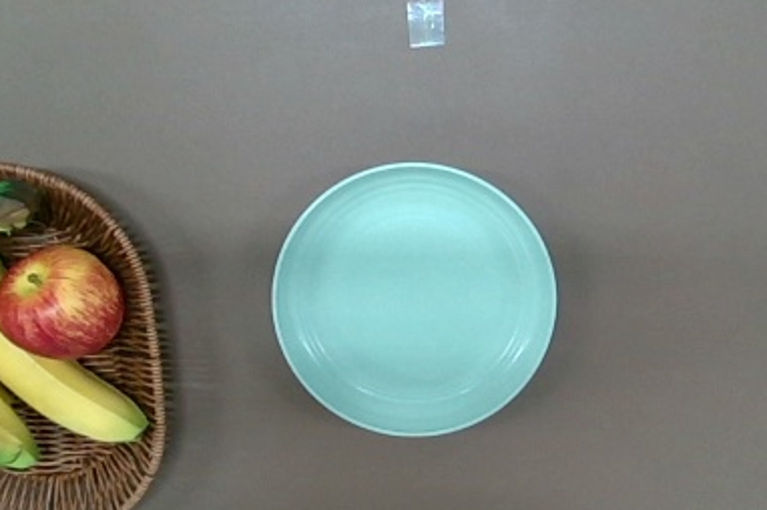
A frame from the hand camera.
quick q: the mint-green plate located at (x=412, y=286) or the red apple, which is smaller in real life?
the red apple
Quick one: in the image, is the mint-green plate located at (x=412, y=286) right of the brown wicker basket located at (x=87, y=482) or left of it?
right
If the mint-green plate located at (x=412, y=286) stays put, which way does the red apple go to reach it, right or left?
right
